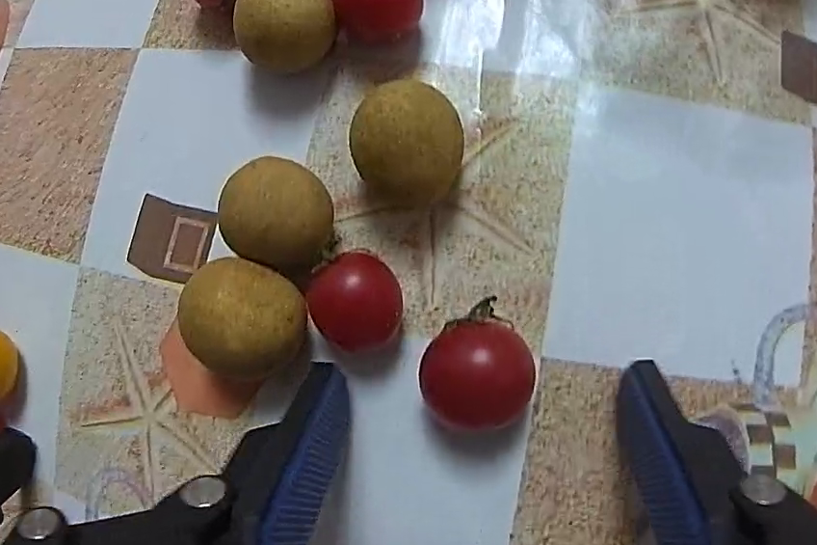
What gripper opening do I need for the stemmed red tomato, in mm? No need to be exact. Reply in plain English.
Best guess: 23 mm.
